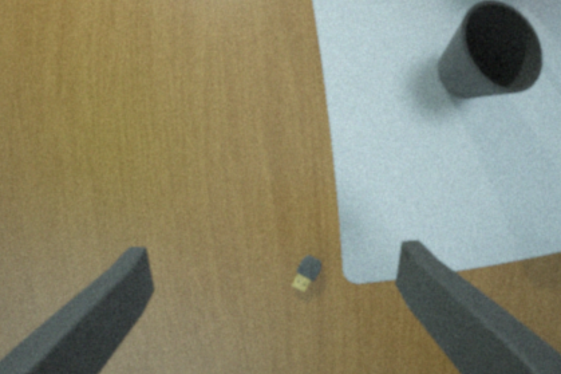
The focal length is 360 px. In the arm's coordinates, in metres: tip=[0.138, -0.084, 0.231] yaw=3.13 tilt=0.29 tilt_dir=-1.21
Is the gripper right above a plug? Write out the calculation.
Plug: at (307, 272)
Going straight down, the gripper lands at: (292, 220)
Error right in the picture ~ 0.012 m
Error up in the picture ~ -0.042 m
Picture right, in the arm's axes = (cos(yaw), sin(yaw)) = (cos(3.13), sin(3.13)) = (-1.000, 0.012)
Picture up, in the arm's axes = (-sin(yaw), cos(yaw)) = (-0.012, -1.000)
Move = error right * picture right + error up * picture up = 0.012 * (-1.000, 0.012) + (-0.042) * (-0.012, -1.000) = (-0.011, 0.042) m
Goal = tip + move = (0.138, -0.084) + (-0.011, 0.042) = (0.127, -0.042) m
Distance to move = sqrt((-0.011)**2 + 0.042**2) = 0.043 m
Lined up (within 0.02 m)? 0.043 >= 0.02, so no
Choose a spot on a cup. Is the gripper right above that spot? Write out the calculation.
Cup: at (492, 51)
Going straight down, the gripper lands at: (292, 220)
Error right in the picture ~ 0.170 m
Error up in the picture ~ 0.139 m
Picture right, in the arm's axes = (cos(yaw), sin(yaw)) = (cos(3.13), sin(3.13)) = (-1.000, 0.012)
Picture up, in the arm's axes = (-sin(yaw), cos(yaw)) = (-0.012, -1.000)
Move = error right * picture right + error up * picture up = 0.170 * (-1.000, 0.012) + 0.139 * (-0.012, -1.000) = (-0.172, -0.137) m
Goal = tip + move = (0.138, -0.084) + (-0.172, -0.137) = (-0.034, -0.221) m
Distance to move = sqrt((-0.172)**2 + (-0.137)**2) = 0.220 m
Lined up (within 0.02 m)? 0.220 >= 0.02, so no
